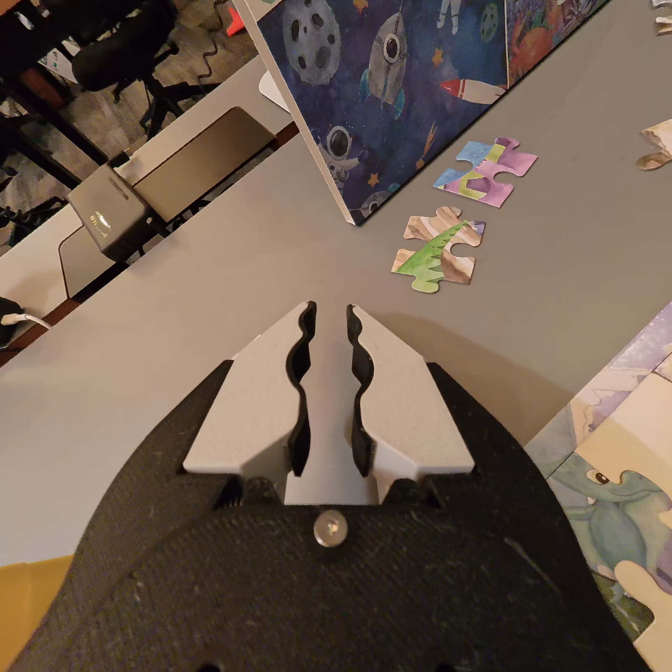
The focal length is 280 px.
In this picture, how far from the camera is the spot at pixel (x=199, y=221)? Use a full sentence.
The camera sees the spot at pixel (x=199, y=221) at a depth of 25.9 cm.

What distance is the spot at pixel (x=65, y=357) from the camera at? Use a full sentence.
From where the picture was taken, the spot at pixel (x=65, y=357) is about 24.3 cm away.

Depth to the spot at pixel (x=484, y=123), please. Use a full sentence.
From where the picture was taken, the spot at pixel (x=484, y=123) is about 20.4 cm away.

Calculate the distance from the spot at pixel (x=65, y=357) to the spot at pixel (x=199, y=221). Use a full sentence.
distance from the spot at pixel (x=65, y=357) to the spot at pixel (x=199, y=221) is roughly 16.5 cm

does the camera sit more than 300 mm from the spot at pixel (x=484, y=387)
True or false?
False.

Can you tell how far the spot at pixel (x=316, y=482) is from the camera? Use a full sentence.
Seen from the camera, the spot at pixel (x=316, y=482) lies at a depth of 14.9 cm.

